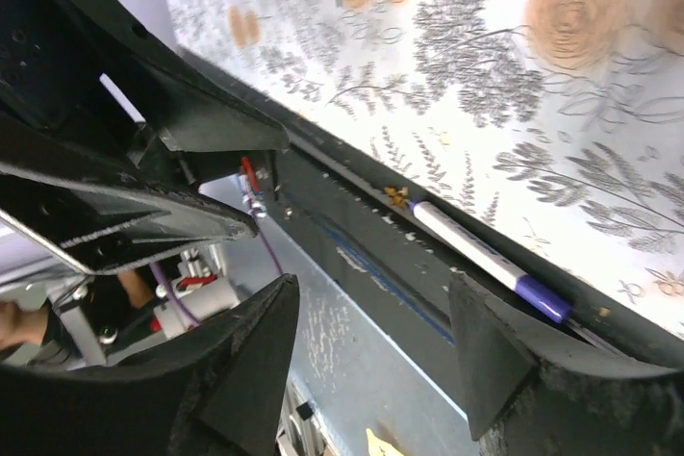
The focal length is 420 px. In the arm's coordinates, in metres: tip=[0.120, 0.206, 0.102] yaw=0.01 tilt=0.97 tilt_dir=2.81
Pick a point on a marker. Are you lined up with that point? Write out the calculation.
Marker: at (443, 225)
Going straight down, the gripper lands at: (540, 199)
Gap right in the picture ≈ -0.065 m
Gap up in the picture ≈ -0.051 m
Picture right, in the arm's axes = (cos(yaw), sin(yaw)) = (cos(0.01), sin(0.01)) = (1.000, 0.010)
Picture up, in the arm's axes = (-sin(yaw), cos(yaw)) = (-0.010, 1.000)
Move = gap right × picture right + gap up × picture up = -0.065 × (1.000, 0.010) + (-0.051) × (-0.010, 1.000) = (-0.064, -0.052) m
Goal = tip + move = (0.120, 0.206) + (-0.064, -0.052) = (0.056, 0.154) m
Length of the move = √((-0.064)² + (-0.052)²) = 0.082 m
Lined up (within 0.02 m)? 0.082 ≥ 0.02, so no
